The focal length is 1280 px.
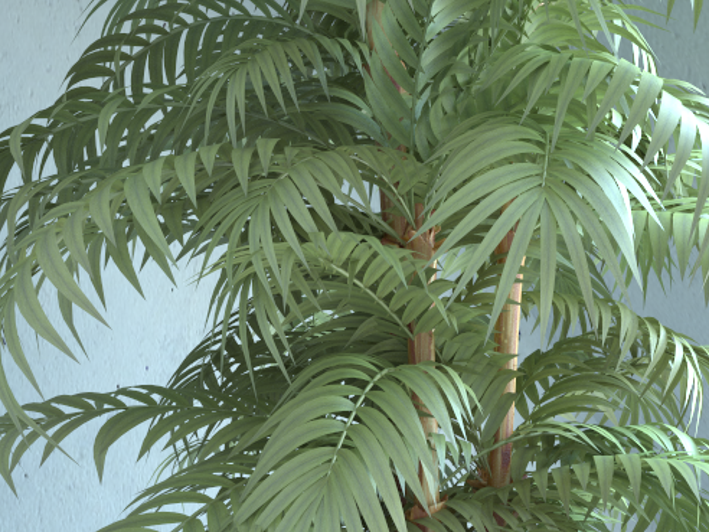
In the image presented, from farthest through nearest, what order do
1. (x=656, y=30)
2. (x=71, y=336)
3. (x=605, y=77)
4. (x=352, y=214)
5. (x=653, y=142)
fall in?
(x=71, y=336), (x=656, y=30), (x=352, y=214), (x=605, y=77), (x=653, y=142)

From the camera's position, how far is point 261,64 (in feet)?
3.64

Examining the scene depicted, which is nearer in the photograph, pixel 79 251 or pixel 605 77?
pixel 79 251

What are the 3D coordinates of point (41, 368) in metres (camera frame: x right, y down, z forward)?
(-0.52, 0.17, 2.13)

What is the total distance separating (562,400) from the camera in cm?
132

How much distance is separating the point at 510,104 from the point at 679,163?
0.90ft

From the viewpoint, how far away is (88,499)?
216 cm

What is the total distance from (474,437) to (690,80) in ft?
3.21

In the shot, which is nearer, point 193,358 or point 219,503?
point 219,503

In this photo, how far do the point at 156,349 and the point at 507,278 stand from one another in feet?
4.88

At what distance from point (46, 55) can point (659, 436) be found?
1.35m

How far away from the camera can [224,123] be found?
1.24 meters

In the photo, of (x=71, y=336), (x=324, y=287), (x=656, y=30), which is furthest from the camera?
(x=71, y=336)

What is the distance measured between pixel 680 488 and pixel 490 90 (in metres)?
0.46

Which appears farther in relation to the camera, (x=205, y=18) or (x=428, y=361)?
(x=205, y=18)

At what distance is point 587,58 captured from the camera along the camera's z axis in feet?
3.23

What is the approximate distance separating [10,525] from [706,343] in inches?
50.7

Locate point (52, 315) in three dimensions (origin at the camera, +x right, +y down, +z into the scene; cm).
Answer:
(-50, 8, 214)

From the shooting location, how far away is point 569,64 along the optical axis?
3.15 feet

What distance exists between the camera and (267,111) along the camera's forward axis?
1193 mm

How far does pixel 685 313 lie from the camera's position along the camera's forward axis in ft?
7.75

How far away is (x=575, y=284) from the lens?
151 cm

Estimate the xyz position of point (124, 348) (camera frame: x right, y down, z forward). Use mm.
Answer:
(-397, 142, 2208)
